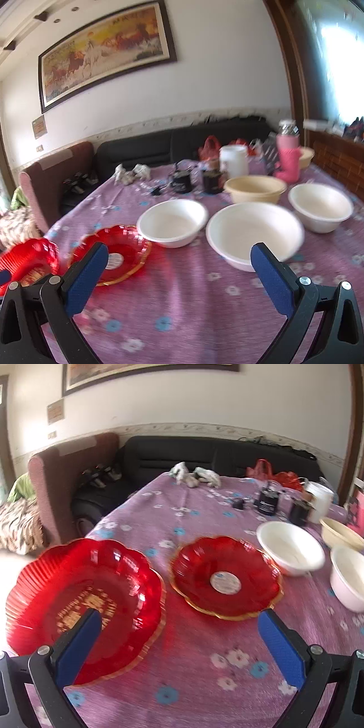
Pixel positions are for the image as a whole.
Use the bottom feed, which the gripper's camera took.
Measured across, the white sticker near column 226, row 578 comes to 1.9 in.
